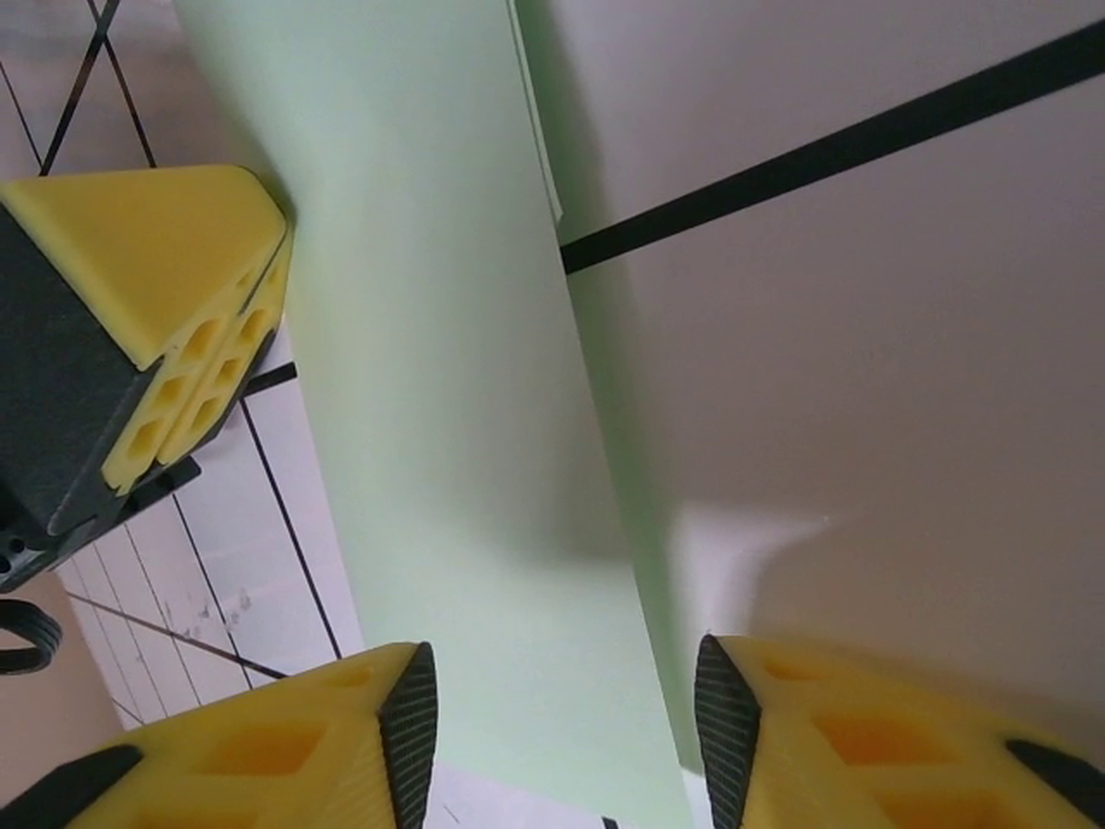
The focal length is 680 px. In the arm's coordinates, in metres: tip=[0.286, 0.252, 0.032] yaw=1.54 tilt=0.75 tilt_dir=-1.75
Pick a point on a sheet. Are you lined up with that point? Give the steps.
Sheet: pixel (458, 432)
Going straight down, the gripper lands at: (657, 603)
Error right in the picture: about -0.045 m
Error up in the picture: about 0.018 m
Picture right, in the arm's axes = (cos(yaw), sin(yaw)) = (cos(1.54), sin(1.54)) = (0.031, 1.000)
Picture up, in the arm's axes = (-sin(yaw), cos(yaw)) = (-1.000, 0.031)
Move = error right * picture right + error up * picture up = -0.045 * (0.031, 1.000) + 0.018 * (-1.000, 0.031) = (-0.019, -0.044) m
Target = tip + move = (0.286, 0.252) + (-0.019, -0.044) = (0.267, 0.208) m
Distance to move = sqrt((-0.019)^2 + (-0.044)^2) = 0.048 m
Lined up (within 0.02 m)? 0.048 >= 0.02, so no
